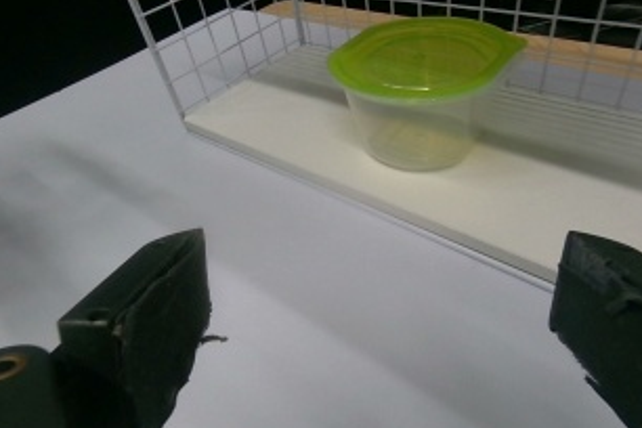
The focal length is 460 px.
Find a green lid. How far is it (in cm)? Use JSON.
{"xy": [420, 84], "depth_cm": 24.2}
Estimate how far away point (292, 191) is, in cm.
31.4
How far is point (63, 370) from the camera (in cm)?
6.5
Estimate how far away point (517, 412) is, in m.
0.190
